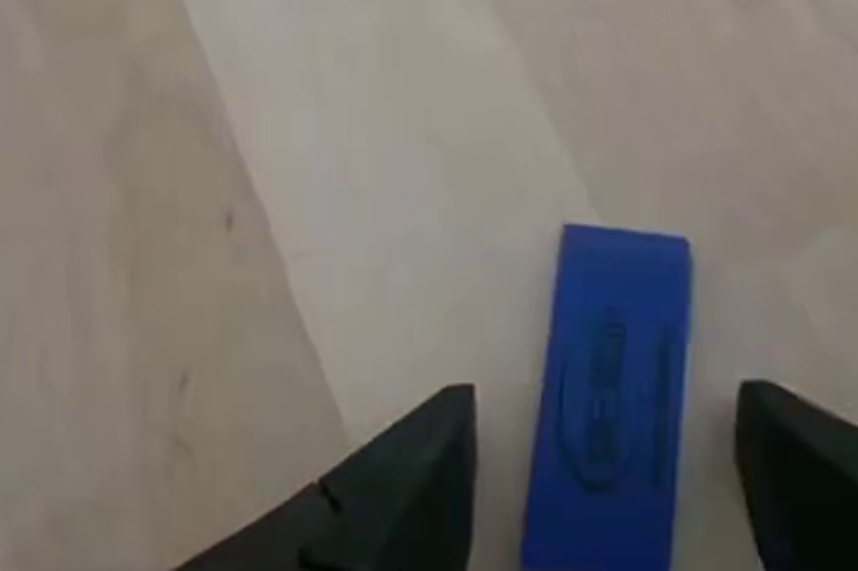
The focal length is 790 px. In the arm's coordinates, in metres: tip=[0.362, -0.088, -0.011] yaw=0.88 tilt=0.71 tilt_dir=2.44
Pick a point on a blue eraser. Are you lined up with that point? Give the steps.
Blue eraser: at (613, 398)
Going straight down, the gripper lands at: (603, 414)
Gap right in the picture ≈ 0.000 m
Gap up in the picture ≈ 0.001 m
Picture right, in the arm's axes = (cos(yaw), sin(yaw)) = (cos(0.88), sin(0.88)) = (0.637, 0.771)
Picture up, in the arm's axes = (-sin(yaw), cos(yaw)) = (-0.771, 0.637)
Move = gap right × picture right + gap up × picture up = 0.000 × (0.637, 0.771) + 0.001 × (-0.771, 0.637) = (-0.001, 0.001) m
Target = tip + move = (0.362, -0.088) + (-0.001, 0.001) = (0.361, -0.087) m
Distance to move = √((-0.001)² + 0.001²) = 0.001 m
Lined up (within 0.02 m)? 0.001 < 0.02, so yes
